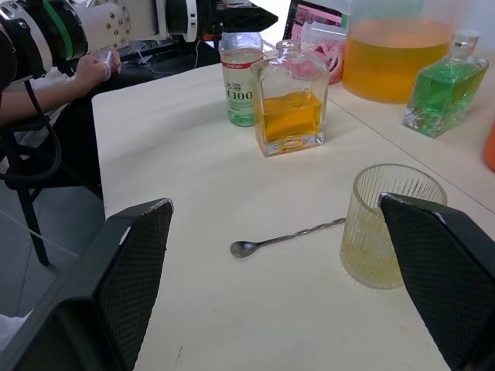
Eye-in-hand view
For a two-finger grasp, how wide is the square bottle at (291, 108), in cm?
9.4cm.
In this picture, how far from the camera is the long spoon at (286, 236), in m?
0.323m.
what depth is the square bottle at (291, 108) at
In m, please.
0.390m.
